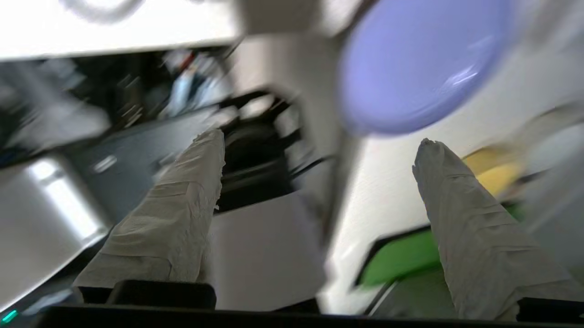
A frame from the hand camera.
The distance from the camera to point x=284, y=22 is 274 millimeters.
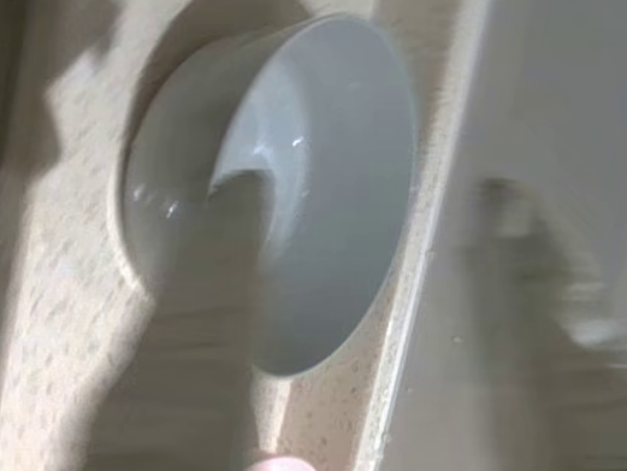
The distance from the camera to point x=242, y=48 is 255 millimeters.
